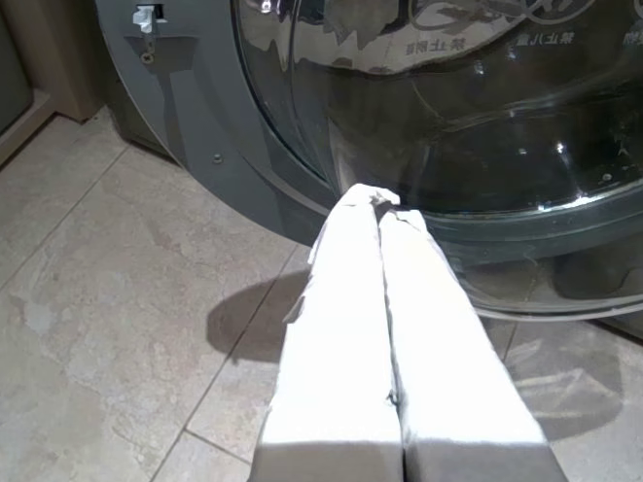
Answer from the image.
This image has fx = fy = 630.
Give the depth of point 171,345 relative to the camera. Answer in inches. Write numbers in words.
Thirty-four inches.
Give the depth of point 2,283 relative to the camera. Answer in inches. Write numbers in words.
Thirty-six inches.
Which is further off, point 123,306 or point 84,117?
Point 84,117.
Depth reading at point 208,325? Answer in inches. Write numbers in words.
Thirty-five inches.
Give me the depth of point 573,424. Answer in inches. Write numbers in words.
Thirty-two inches.
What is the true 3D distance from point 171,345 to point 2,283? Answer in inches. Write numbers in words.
Eleven inches.
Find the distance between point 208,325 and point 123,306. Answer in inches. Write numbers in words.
Five inches.
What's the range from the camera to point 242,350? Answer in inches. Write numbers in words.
Thirty-four inches.
